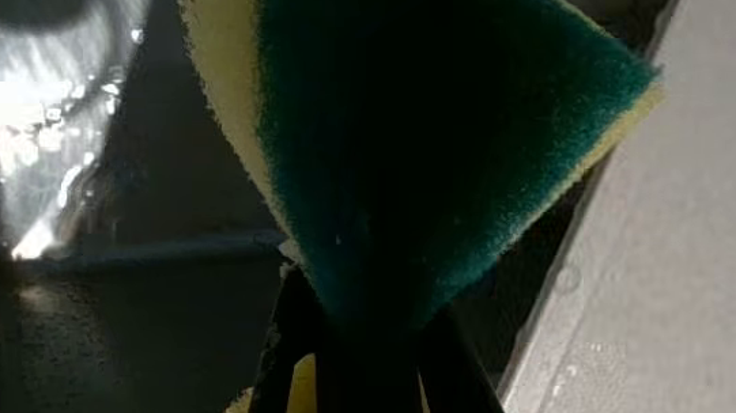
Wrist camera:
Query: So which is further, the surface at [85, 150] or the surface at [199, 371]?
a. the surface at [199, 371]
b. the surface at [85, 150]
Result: b. the surface at [85, 150]
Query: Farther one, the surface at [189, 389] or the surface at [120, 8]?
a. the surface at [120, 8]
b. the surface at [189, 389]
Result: a. the surface at [120, 8]
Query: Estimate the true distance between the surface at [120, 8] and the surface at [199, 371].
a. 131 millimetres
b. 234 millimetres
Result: b. 234 millimetres
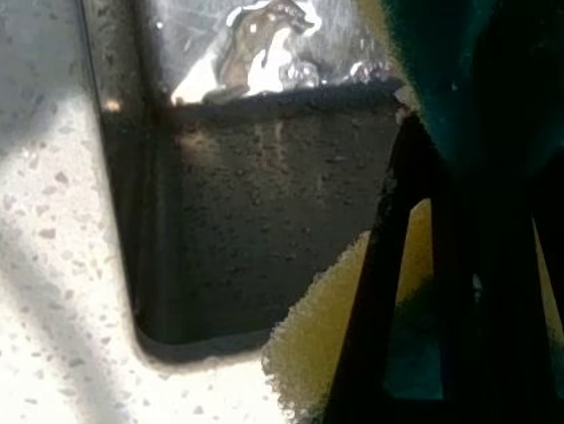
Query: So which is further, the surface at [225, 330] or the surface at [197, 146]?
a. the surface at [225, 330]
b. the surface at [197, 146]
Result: b. the surface at [197, 146]
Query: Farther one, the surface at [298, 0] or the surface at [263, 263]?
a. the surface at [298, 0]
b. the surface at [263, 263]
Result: a. the surface at [298, 0]
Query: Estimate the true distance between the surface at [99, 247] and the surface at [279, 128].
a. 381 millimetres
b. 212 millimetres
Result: b. 212 millimetres
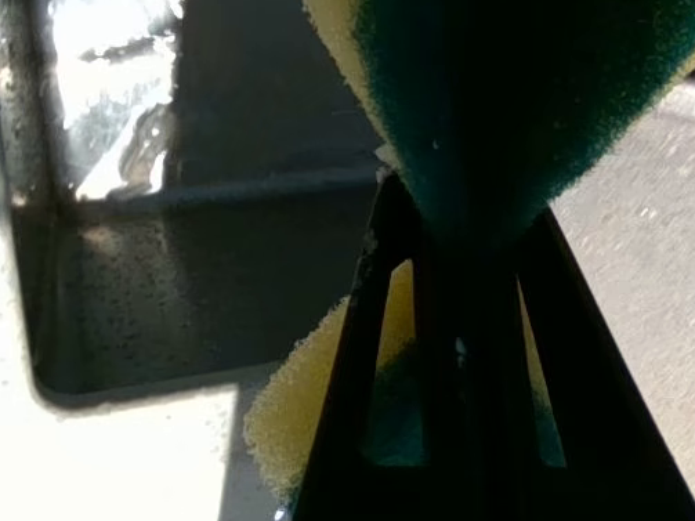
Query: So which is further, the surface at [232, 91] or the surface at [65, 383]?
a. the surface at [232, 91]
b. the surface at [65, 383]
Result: a. the surface at [232, 91]
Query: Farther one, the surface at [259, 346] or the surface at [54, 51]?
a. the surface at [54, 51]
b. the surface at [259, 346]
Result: a. the surface at [54, 51]
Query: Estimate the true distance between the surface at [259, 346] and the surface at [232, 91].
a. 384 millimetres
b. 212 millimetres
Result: b. 212 millimetres
